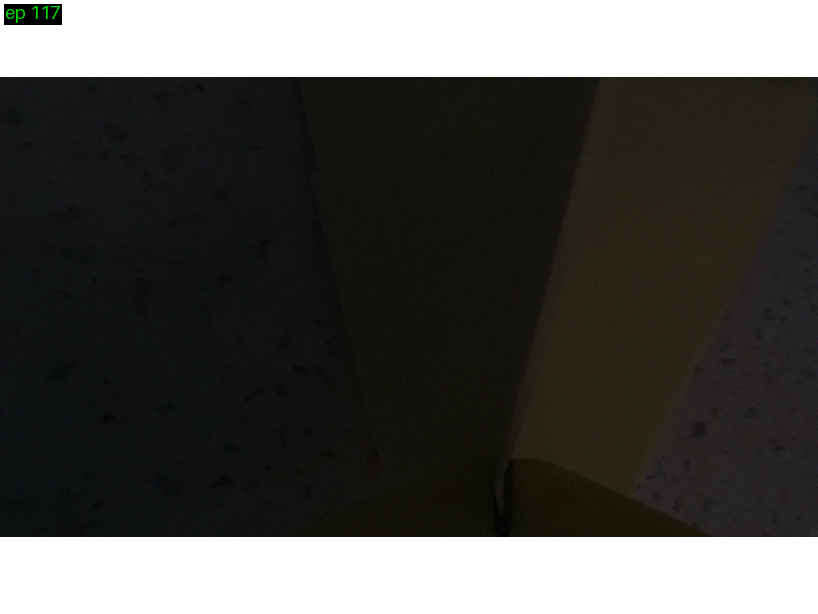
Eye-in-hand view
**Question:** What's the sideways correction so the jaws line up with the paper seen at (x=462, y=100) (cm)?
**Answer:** left by 0.7

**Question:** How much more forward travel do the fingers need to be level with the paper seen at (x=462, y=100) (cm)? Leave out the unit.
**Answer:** 4.0

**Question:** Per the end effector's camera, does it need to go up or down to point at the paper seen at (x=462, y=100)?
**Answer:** up

